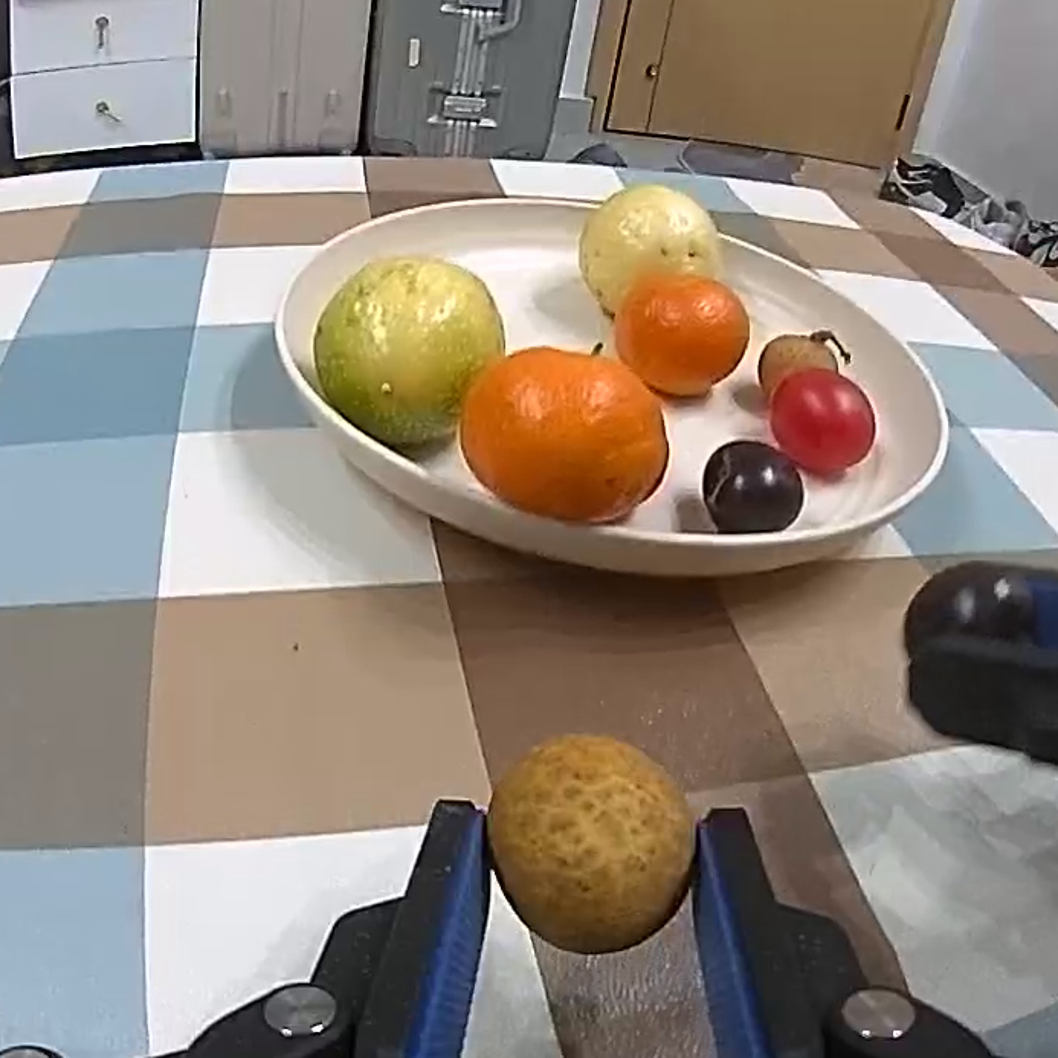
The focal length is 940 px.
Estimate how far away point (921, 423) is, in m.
0.305
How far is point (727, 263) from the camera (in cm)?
38.5
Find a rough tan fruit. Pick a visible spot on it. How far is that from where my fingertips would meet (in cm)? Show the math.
Where the fingertips would meet: at (587, 834), depth: about 13.1 cm
Rough tan fruit: at (590, 843), depth: about 10.3 cm
Forward = object depth - fingertip depth = 10.3 - 13.1 = -2.8 cm
Right of the fingertips: about 0.0 cm
Down from the fingertips: about -0.6 cm
Straight-line distance = sqrt(forward^2 + right^2 + down^2) = sqrt((-2.8)^2 + 0.0^2 + (-0.6)^2) = 2.9 cm
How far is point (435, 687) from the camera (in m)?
0.217
